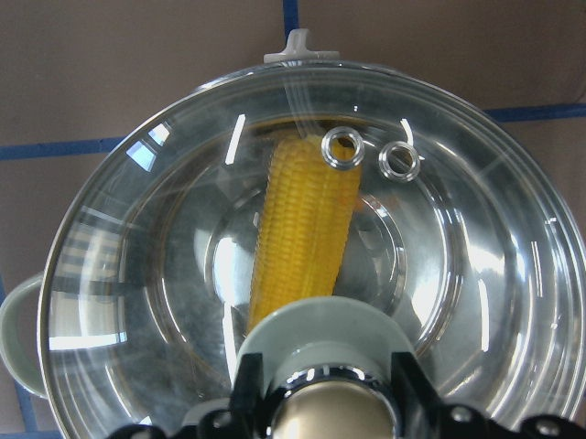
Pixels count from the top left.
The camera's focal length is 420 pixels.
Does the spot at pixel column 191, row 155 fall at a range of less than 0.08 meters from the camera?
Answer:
No
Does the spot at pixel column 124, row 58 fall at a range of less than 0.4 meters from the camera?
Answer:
Yes
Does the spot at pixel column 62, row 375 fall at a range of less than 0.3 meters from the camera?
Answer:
Yes
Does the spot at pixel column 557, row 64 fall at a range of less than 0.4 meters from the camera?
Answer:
Yes
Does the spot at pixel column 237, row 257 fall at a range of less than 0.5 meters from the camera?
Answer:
Yes
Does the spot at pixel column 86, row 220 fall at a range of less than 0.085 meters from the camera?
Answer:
No
